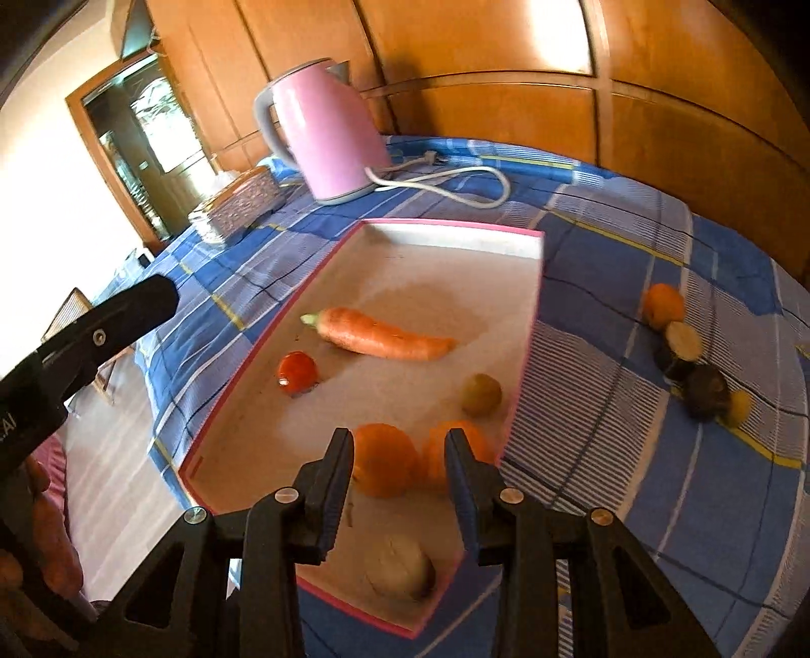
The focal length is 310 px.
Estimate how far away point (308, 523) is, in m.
0.07
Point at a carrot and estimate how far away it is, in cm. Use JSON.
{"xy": [355, 332], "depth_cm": 21.6}
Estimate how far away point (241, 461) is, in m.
0.20
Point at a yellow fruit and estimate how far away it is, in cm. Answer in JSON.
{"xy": [482, 394], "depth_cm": 16.9}
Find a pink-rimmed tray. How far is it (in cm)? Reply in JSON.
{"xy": [465, 282], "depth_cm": 25.8}
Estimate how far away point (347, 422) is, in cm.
20.2
